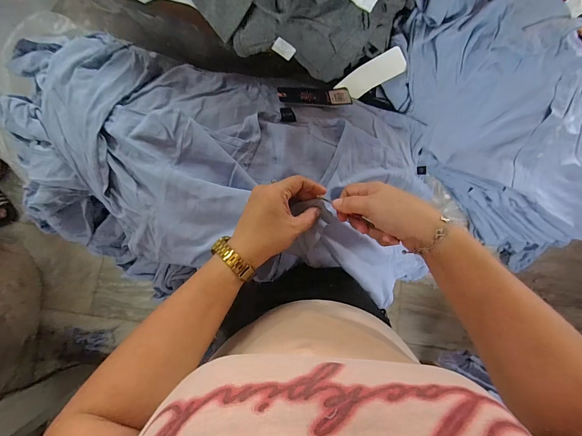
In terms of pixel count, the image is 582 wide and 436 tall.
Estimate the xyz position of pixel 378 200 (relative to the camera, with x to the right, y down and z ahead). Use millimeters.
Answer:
(88, -18, 306)

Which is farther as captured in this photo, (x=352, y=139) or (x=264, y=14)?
(x=352, y=139)

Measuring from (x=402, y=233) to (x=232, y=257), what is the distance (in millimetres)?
172

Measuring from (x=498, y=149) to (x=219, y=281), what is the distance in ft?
1.98

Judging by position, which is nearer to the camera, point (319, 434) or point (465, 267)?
point (319, 434)

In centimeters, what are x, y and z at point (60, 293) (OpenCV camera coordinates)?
(-90.7, 29.6, 119.2)

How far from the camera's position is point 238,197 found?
0.39 meters

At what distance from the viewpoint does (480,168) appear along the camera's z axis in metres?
0.60

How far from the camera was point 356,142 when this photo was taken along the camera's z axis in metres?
0.47

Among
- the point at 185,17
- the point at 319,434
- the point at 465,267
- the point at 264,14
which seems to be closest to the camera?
the point at 319,434

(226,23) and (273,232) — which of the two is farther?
(226,23)

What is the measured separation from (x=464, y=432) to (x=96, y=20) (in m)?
0.72

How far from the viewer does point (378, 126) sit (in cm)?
50.2

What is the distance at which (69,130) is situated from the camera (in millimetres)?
414

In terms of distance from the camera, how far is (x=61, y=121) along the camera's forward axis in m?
0.42

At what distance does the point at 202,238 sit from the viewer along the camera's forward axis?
0.40 meters

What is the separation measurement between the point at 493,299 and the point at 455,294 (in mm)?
32

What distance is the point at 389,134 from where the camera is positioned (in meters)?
0.51

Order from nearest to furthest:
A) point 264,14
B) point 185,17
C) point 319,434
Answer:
point 319,434, point 264,14, point 185,17

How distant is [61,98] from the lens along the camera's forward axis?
1.379 feet

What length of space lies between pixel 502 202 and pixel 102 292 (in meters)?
1.34

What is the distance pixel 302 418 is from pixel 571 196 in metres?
0.84

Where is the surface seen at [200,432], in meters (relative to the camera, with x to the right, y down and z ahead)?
(-0.049, 0.116, 0.164)
